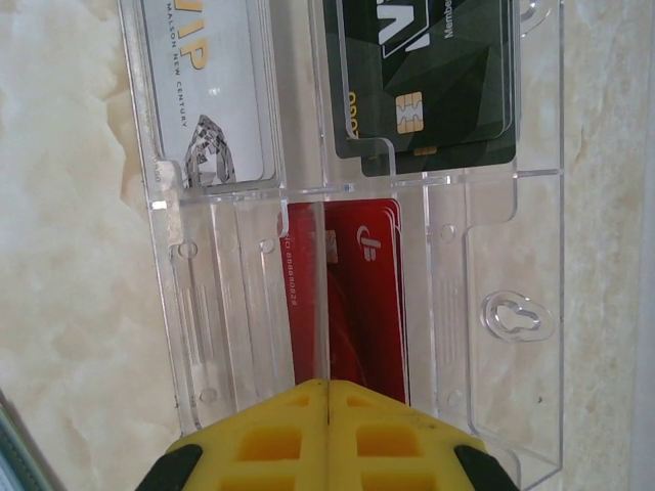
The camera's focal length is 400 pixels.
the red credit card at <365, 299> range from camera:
122 mm
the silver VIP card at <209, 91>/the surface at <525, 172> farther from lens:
the surface at <525, 172>
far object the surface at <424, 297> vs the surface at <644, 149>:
the surface at <644, 149>
